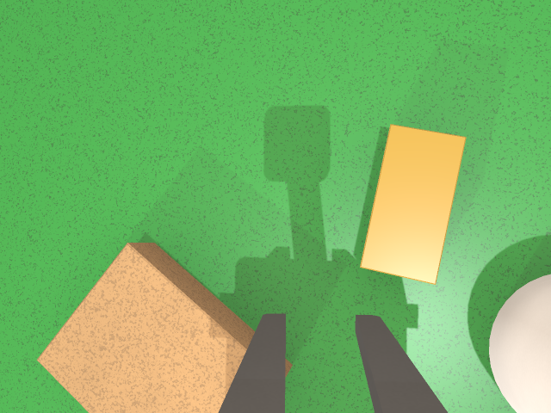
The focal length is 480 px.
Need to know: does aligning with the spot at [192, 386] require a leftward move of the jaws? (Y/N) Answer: Y
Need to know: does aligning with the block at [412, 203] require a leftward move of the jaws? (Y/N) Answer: N
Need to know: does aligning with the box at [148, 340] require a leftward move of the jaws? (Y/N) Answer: Y
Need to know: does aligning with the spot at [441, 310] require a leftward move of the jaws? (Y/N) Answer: N
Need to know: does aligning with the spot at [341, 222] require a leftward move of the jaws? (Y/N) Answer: N
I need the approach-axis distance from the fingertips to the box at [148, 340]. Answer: Roughly 2.7 in
